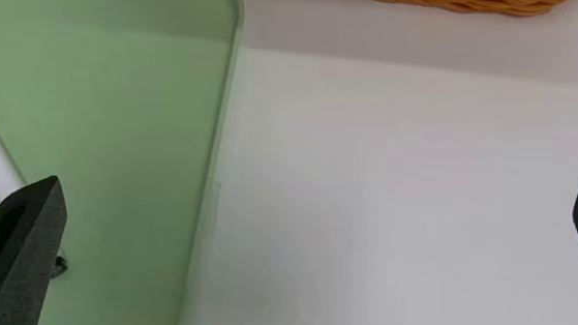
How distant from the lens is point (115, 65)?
390mm

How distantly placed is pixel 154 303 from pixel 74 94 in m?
0.132

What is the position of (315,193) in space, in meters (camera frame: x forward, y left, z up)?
(0.360, -0.014, -0.017)

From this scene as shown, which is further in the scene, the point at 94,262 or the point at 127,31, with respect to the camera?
the point at 127,31

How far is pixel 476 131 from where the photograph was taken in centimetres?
37.5

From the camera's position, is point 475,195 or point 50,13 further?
point 50,13

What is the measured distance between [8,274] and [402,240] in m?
0.277

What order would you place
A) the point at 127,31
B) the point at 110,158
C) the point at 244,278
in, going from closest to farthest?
the point at 244,278
the point at 110,158
the point at 127,31

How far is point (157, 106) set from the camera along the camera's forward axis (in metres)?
0.380

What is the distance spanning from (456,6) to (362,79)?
7.0 centimetres

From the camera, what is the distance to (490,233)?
351 mm

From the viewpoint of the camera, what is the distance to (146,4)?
0.407 metres

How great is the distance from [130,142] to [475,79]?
196 millimetres

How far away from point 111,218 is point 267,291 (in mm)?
92

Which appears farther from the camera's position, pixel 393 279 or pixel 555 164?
pixel 555 164

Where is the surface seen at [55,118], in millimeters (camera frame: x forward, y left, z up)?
(377, 132, 24)

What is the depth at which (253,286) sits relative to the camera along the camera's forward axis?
33.9cm

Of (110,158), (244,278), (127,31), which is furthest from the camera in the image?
(127,31)

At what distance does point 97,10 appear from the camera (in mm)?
405

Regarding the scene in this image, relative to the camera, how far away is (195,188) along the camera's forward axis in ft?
1.179

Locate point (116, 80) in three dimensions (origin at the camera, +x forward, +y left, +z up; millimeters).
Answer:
(386, 99, 46)

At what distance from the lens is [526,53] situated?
0.395 metres

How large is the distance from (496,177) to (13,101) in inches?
10.70
